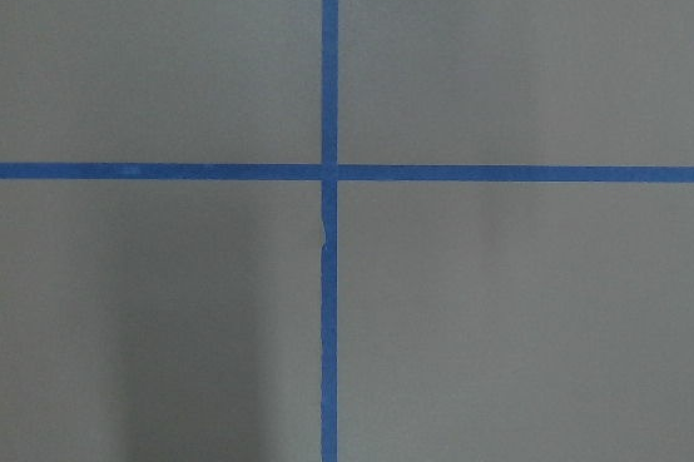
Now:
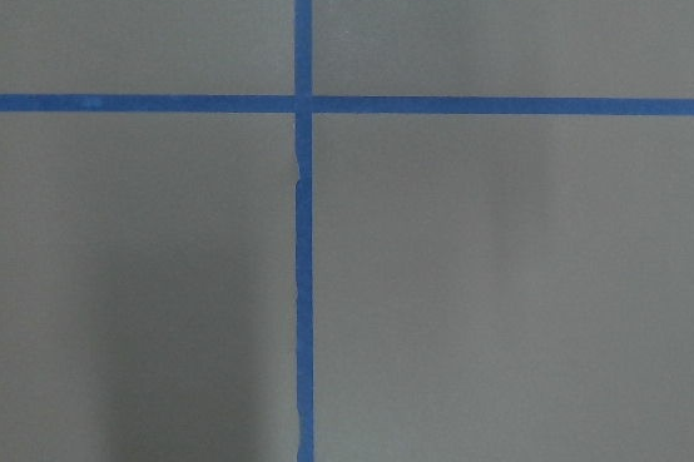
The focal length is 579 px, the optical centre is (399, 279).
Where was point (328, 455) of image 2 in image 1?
out of view
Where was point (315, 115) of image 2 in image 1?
[340, 182]
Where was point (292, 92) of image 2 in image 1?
[319, 161]
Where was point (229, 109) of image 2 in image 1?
[260, 177]
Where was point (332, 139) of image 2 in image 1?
[356, 205]
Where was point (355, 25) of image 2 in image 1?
[378, 99]
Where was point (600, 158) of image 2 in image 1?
[607, 223]
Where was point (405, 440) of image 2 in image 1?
out of view
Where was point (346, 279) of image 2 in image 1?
[367, 337]
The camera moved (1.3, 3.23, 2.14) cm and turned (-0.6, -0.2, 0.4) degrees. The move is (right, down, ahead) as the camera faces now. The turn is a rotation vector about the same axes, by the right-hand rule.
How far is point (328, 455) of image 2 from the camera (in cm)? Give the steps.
Match in image 1: out of view, so can't triangulate
Depth ≈ 34.4 cm
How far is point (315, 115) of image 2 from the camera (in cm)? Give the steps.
Match in image 1: (340, 182)
Lens distortion: small
Without the rotation = (340, 182) rotated by (0.6, 0.2, -0.4) degrees = (341, 176)
Shift in y = 176 − 115 = 61 px
Pixels from centre = 176 − 279 = -103 px
Depth = (focal length × move down − pixels from centre × move ahead) ÷ shift = (579 × 3.23 − (-103) × 2.14) ÷ 61 = (1870.17 − (-220.42)) ÷ 61 = 2090.59 ÷ 61 = 34.3 cm
